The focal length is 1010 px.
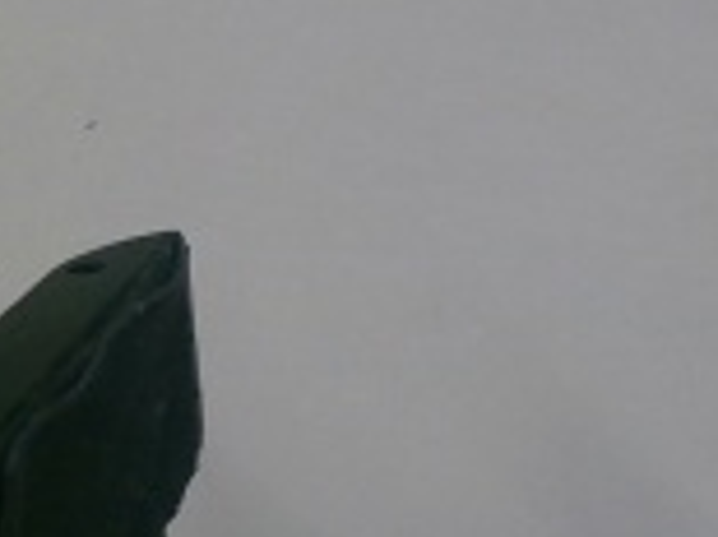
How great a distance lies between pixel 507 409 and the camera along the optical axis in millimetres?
196

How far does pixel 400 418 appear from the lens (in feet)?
0.629

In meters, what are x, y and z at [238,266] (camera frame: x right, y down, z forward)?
(-0.024, -0.001, 0.214)

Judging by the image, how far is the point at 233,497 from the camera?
17.6 centimetres

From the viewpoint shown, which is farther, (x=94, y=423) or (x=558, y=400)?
(x=558, y=400)

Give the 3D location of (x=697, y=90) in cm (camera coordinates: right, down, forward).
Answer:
(10.1, -5.3, 28.9)

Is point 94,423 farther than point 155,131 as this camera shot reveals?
No

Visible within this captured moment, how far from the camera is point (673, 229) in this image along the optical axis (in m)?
0.242

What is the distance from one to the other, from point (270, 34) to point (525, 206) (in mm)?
86

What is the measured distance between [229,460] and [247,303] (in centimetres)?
3.7

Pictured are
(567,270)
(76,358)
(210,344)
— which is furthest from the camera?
(567,270)

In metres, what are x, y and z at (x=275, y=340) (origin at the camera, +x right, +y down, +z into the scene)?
(-0.015, 0.014, 0.201)

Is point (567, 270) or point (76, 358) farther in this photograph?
point (567, 270)

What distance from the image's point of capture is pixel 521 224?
0.235 m

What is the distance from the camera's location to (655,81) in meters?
0.288

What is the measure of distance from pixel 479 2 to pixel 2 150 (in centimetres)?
14.7

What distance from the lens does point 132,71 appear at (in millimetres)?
254

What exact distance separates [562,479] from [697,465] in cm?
2.9

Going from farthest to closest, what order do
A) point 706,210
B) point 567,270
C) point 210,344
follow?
1. point 706,210
2. point 567,270
3. point 210,344

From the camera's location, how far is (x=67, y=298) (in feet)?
0.279

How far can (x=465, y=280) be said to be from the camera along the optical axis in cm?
22.0

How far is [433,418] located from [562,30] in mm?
156

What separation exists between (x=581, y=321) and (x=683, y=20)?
148 mm
